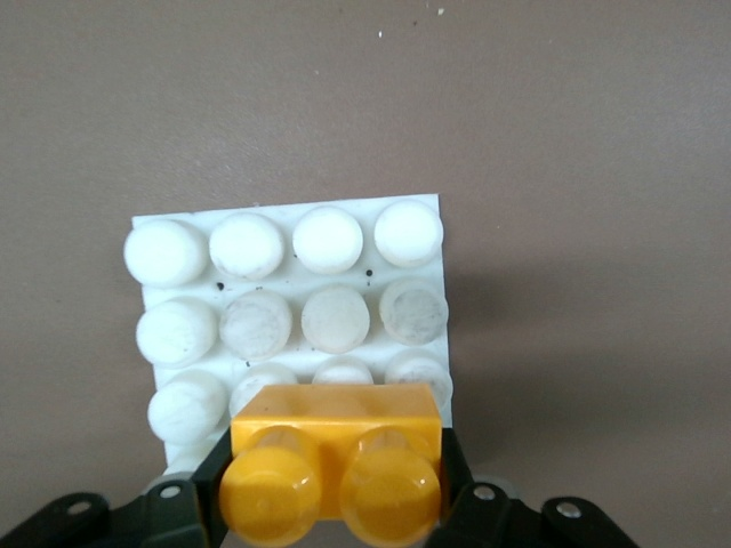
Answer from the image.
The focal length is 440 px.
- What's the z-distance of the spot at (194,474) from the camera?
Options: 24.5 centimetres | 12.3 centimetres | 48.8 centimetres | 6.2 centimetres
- 12.3 centimetres
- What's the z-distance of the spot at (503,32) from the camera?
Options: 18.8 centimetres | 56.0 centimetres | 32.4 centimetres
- 18.8 centimetres
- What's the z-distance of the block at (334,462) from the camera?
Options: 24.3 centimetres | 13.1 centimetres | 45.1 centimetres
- 13.1 centimetres
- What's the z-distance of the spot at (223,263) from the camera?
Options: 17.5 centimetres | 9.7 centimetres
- 17.5 centimetres
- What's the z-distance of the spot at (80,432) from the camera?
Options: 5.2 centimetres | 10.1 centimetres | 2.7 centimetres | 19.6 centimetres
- 19.6 centimetres
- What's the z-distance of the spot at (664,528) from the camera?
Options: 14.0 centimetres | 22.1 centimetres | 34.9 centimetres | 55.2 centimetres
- 22.1 centimetres
